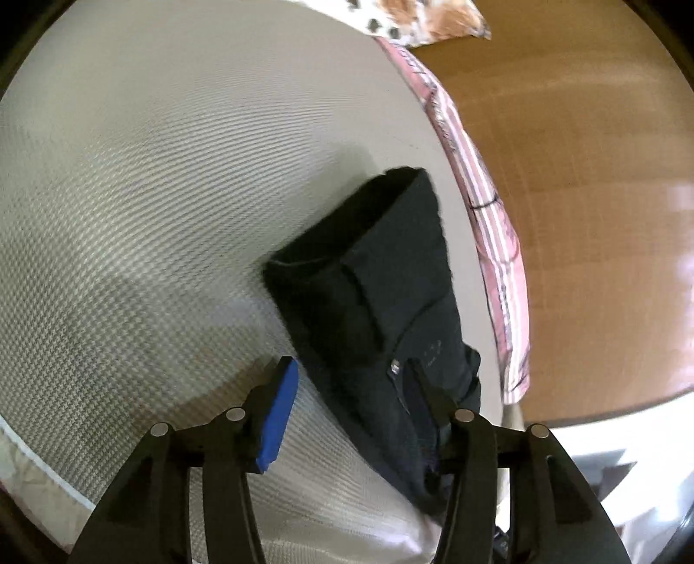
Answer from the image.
What is the distance between the camera and the spot at pixel [369, 462]? About 17.7 cm.
Give the depth of the spot at pixel [411, 87] relative to the camera. Estimated at 39.4 cm.
Is the spot at pixel [270, 159] at less than 10 cm from the camera? No.
the spot at pixel [180, 372] or the spot at pixel [266, 425] nearer to camera That's the spot at pixel [266, 425].
How far does the spot at pixel [161, 104] lie from the point of view of this shot? Around 8.7 cm.
What is the depth value of the spot at pixel [211, 346]? Roughly 10.8 cm.
